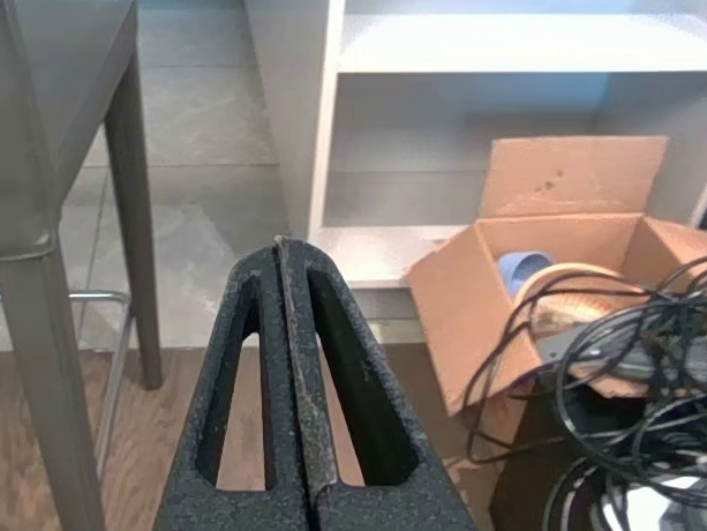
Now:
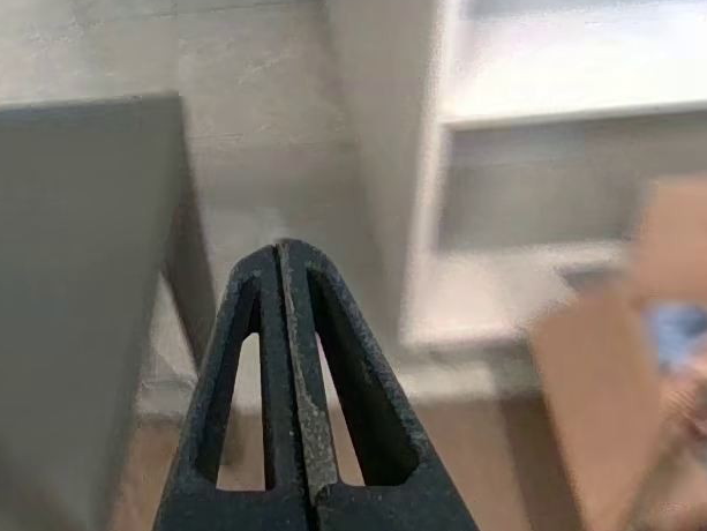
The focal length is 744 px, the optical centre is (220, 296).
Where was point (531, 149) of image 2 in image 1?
[418, 161]
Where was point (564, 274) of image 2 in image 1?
[434, 240]
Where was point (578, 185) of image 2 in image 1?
[454, 187]
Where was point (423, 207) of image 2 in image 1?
[319, 149]
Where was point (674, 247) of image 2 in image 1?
[515, 201]
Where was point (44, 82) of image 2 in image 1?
hidden
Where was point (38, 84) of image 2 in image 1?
hidden
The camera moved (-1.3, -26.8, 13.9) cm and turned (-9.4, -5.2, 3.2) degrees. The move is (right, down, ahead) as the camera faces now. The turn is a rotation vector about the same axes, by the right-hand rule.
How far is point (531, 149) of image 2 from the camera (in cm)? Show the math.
In image 1: (418, 161)
Lens distortion: small
With the camera's turn undone = (418, 161) rotated by (9.4, 5.2, -3.2) degrees = (492, 10)
Parallax in y = 10 - 149 = -139 px
Pixels from centre = 10 - 296 = -286 px
Depth = (focal length · move down - pixels from centre · move ahead) / parallax = (744 · (-26.8) - (-286) · 13.9) / (-139) = (-19939.2 - (-3975.4)) / (-139) = -15963.8 / (-139) = 114.8 cm
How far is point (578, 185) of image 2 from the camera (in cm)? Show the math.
In image 1: (454, 187)
Lens distortion: small
With the camera's turn undone = (454, 187) rotated by (9.4, 5.2, -3.2) degrees = (532, 36)
Parallax in y = 36 - 185 = -149 px
Pixels from centre = 36 - 296 = -260 px
Depth = (focal length · move down - pixels from centre · move ahead) / parallax = (744 · (-26.8) - (-260) · 13.9) / (-149) = (-19939.2 - (-3614)) / (-149) = -16325.2 / (-149) = 109.6 cm
